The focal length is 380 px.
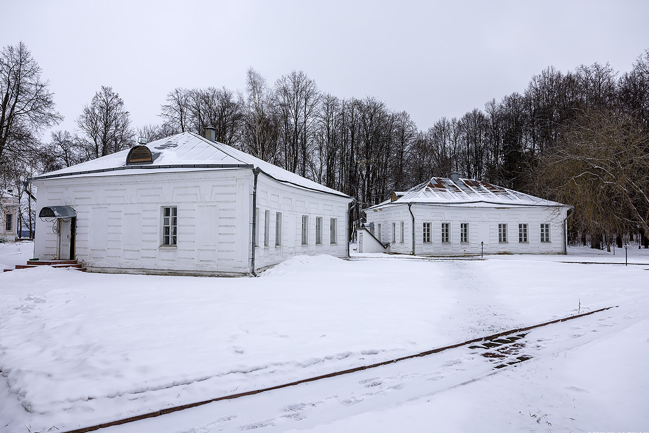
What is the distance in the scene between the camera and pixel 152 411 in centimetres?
365

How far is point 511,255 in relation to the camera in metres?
24.5

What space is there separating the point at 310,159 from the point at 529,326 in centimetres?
2953

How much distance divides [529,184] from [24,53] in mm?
35121

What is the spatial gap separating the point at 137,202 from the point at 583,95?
3380 cm

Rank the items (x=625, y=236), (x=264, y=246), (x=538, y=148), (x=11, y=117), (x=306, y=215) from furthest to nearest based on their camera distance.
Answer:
(x=538, y=148) → (x=625, y=236) → (x=11, y=117) → (x=306, y=215) → (x=264, y=246)

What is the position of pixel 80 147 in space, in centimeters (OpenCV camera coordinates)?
(-1893, -538, 2897)

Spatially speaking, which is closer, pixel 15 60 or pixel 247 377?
pixel 247 377

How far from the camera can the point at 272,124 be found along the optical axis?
30140mm

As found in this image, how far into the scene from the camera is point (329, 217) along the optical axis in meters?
19.3

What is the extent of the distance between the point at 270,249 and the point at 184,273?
10.3 feet

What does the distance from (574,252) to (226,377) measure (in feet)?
95.6

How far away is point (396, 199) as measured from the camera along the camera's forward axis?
26851mm

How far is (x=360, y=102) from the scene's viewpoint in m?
36.8

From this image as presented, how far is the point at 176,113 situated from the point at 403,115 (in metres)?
21.6

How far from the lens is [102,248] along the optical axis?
44.9ft

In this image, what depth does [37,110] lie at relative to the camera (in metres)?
20.9

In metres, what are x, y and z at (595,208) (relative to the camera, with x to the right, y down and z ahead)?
(14.88, -0.45, 20.75)

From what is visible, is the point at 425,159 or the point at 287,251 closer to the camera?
the point at 287,251

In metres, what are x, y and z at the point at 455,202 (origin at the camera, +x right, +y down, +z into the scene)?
(8.51, -0.89, 24.45)

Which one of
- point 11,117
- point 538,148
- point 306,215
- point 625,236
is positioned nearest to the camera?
point 306,215

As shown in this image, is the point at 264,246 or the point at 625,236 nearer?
the point at 264,246

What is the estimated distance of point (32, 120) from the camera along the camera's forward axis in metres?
20.8
